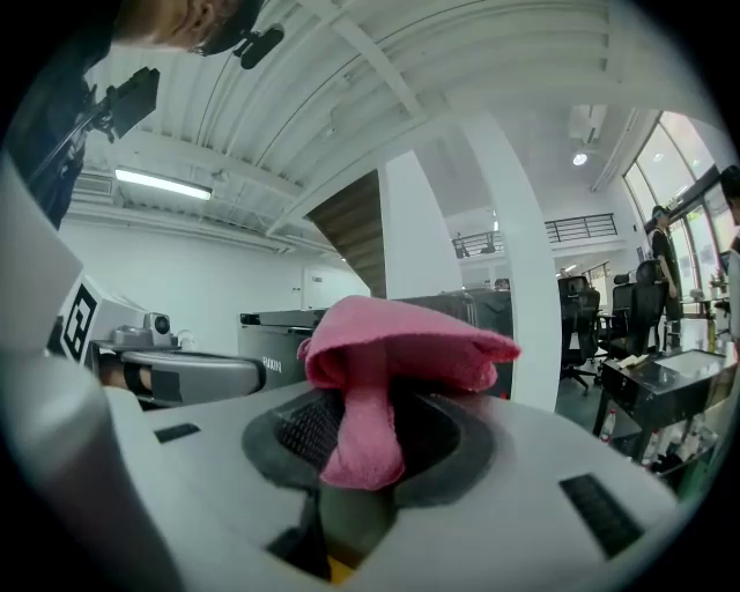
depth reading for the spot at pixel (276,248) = 3.27 meters.
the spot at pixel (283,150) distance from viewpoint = 1.50 meters.
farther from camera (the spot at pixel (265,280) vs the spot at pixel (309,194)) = The spot at pixel (265,280).
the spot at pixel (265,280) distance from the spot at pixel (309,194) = 2.09 meters.
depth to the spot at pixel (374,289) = 3.69 meters.
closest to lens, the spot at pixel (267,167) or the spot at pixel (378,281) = The spot at pixel (267,167).
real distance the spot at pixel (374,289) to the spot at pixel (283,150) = 2.86 meters.
